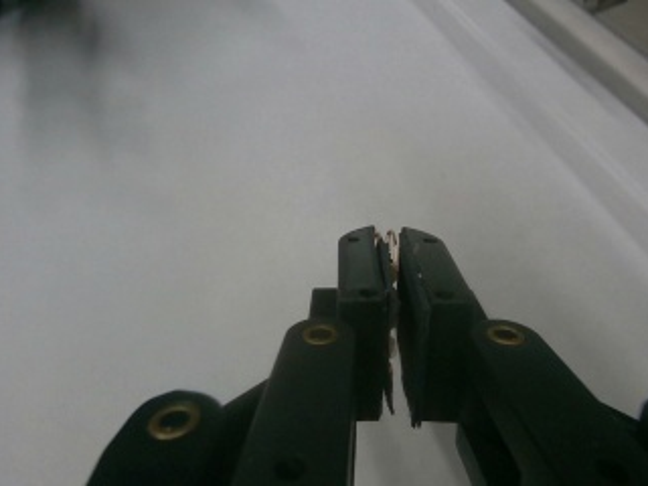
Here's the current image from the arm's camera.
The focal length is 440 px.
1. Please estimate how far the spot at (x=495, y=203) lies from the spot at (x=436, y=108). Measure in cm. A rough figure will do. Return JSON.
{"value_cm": 5}
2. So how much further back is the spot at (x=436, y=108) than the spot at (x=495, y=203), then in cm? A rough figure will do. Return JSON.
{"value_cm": 3}
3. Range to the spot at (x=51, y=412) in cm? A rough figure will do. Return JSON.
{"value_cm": 15}
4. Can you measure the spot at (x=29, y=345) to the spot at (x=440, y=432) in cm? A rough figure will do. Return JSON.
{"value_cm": 14}
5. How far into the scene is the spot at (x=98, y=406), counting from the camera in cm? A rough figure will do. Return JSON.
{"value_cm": 15}
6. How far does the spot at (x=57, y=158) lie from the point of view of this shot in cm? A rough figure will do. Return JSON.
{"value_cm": 20}
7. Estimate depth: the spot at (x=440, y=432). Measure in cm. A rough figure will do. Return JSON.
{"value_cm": 13}
